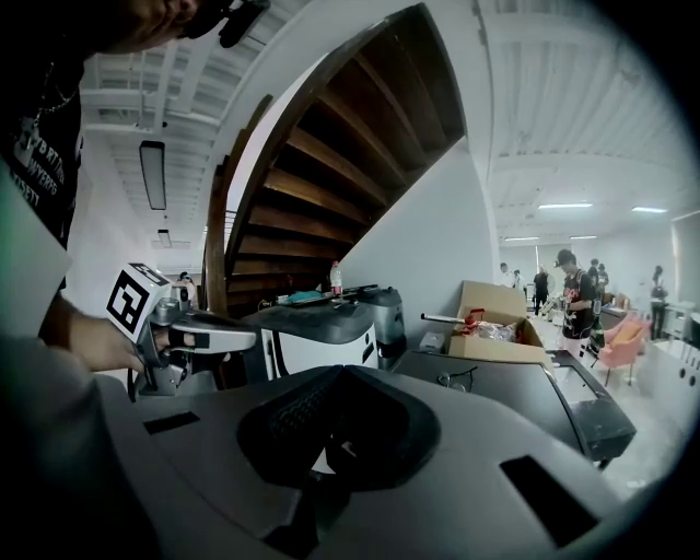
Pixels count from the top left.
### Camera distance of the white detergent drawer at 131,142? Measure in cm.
No white detergent drawer in view.

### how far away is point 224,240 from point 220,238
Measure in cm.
7.2

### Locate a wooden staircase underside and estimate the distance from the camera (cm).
327,164, 90.5 cm

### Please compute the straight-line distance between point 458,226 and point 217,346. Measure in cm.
175.7

